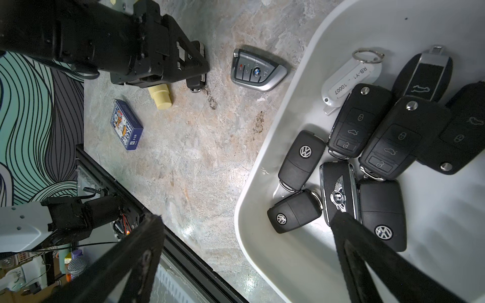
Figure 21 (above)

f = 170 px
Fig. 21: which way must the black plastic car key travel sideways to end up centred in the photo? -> Left.
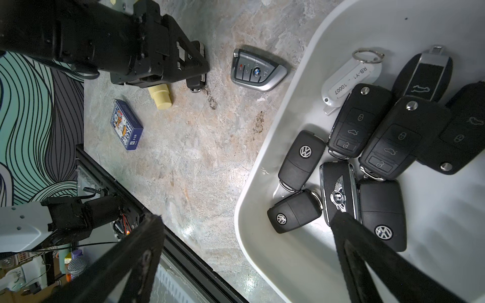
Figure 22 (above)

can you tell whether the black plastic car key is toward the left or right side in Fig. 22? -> Right.
